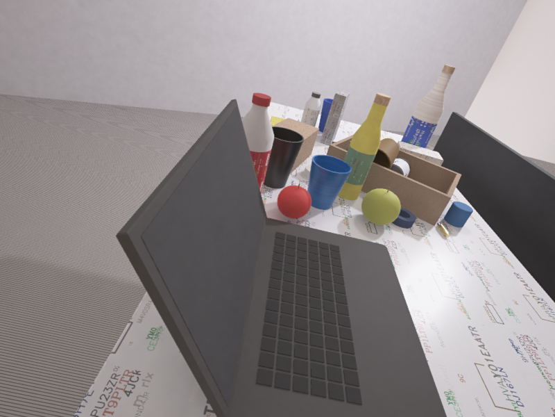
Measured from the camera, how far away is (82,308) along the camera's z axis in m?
1.22

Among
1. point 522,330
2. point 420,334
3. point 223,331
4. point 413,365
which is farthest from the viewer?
point 522,330

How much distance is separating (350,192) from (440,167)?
0.31 m

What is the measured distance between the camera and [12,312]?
45.28 inches

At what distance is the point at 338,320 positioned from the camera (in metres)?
0.41

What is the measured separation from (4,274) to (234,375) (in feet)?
4.63

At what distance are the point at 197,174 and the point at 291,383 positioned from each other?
23.2 centimetres

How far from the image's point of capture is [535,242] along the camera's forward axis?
769mm

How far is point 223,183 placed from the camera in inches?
14.37

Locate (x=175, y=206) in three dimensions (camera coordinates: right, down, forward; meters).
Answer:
(-0.078, -0.001, 0.244)

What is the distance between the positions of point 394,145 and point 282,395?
0.65 meters

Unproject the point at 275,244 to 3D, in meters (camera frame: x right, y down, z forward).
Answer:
(-0.004, 0.058, 0.518)

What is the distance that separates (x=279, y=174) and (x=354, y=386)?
0.43 meters

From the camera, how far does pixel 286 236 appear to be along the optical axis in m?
0.54

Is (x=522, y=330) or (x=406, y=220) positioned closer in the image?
(x=522, y=330)

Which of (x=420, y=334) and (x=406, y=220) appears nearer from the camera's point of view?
(x=420, y=334)

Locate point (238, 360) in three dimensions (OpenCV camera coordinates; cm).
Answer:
(-4.0, 15.8, 33.6)

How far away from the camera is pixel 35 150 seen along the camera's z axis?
81.72 inches

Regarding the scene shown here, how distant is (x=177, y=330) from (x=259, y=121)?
372 mm

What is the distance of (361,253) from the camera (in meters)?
0.55

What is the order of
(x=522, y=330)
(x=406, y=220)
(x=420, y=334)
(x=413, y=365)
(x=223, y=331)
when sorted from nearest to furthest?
(x=223, y=331) < (x=413, y=365) < (x=420, y=334) < (x=522, y=330) < (x=406, y=220)

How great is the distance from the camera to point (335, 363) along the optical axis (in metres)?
0.36

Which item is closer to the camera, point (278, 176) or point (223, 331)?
point (223, 331)
